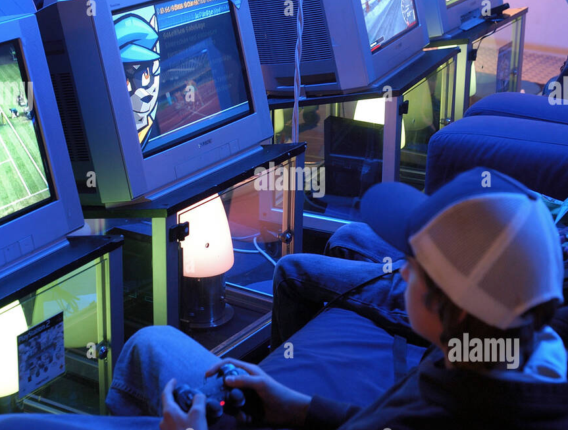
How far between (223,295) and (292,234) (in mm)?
267

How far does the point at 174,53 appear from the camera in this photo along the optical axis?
6.09 ft

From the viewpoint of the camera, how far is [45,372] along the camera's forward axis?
1544 mm

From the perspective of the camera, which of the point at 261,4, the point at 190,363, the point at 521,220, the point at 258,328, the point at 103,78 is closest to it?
the point at 521,220

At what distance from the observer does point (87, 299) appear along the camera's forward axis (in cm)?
164

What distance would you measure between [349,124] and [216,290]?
855 mm

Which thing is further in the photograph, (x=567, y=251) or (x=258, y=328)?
(x=258, y=328)

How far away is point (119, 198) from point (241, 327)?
1.70ft

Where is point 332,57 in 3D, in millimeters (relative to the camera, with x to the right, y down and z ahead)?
(147, -476, 2561)

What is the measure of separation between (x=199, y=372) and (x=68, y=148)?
0.63 metres

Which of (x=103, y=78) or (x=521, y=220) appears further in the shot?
(x=103, y=78)

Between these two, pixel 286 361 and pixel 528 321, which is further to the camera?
pixel 286 361

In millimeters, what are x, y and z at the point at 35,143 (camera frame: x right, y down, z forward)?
(-467, -135, 1596)

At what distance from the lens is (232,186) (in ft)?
6.35

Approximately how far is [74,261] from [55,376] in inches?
8.6

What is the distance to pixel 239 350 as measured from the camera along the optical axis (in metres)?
2.02

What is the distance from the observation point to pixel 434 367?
0.98 metres

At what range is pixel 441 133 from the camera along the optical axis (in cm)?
232

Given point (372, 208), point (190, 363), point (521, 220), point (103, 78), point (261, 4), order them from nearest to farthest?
point (521, 220)
point (372, 208)
point (190, 363)
point (103, 78)
point (261, 4)

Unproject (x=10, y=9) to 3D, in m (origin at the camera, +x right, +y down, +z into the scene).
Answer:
(-0.56, -0.42, 1.75)

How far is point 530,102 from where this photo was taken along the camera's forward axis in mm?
2468

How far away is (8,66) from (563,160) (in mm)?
1361

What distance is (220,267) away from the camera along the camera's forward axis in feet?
6.71
